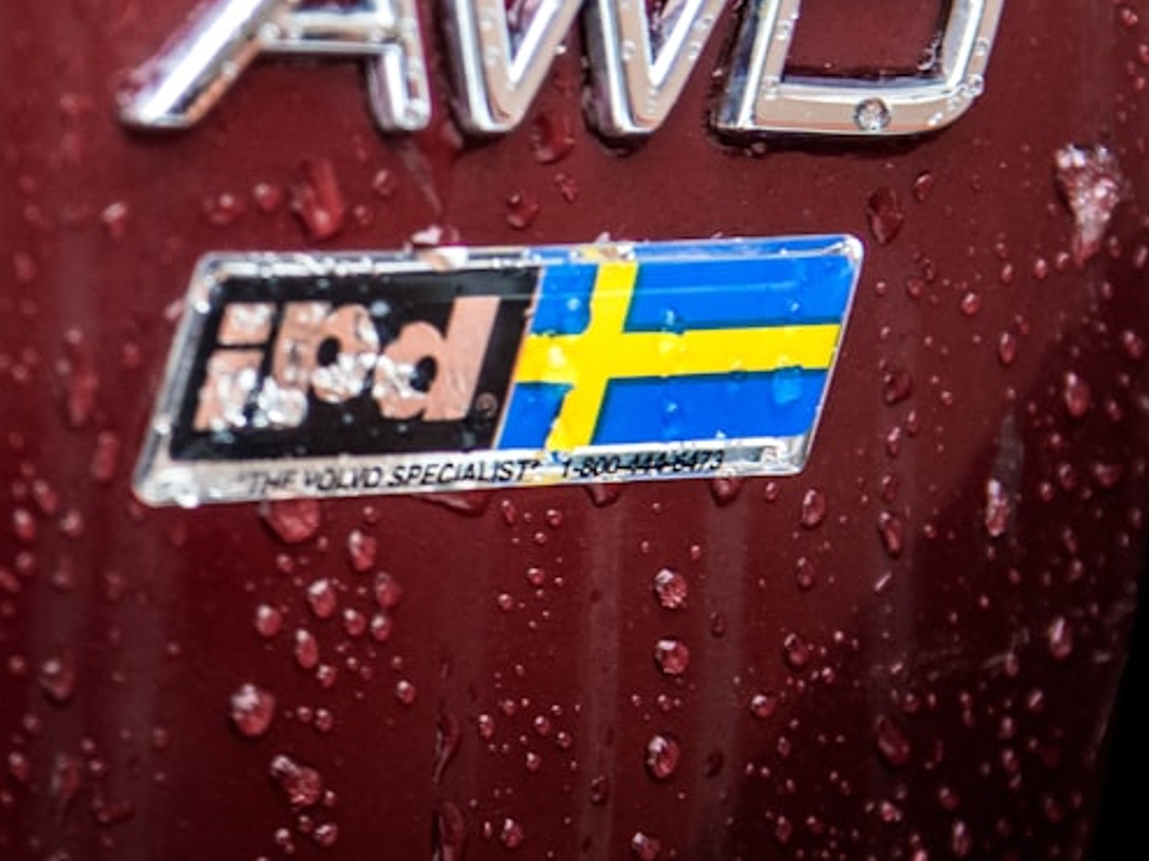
From where this photo was taken, how far away is the ipd dealer badge? Use a full sentence. From the viewpoint of this photo, the ipd dealer badge is 0.330 meters away.
Camera-to-surface at (1054,483) range? Use a full sentence. From the lens, the surface at (1054,483) is about 0.370 meters away.
Estimate how far from the lens the surface at (460,379) is. Use a full sentence. The surface at (460,379) has a depth from the camera of 0.328 meters.
Estimate the camera's range to the surface at (604,555). Use a full sentence. The surface at (604,555) appears at a camera distance of 0.343 meters.
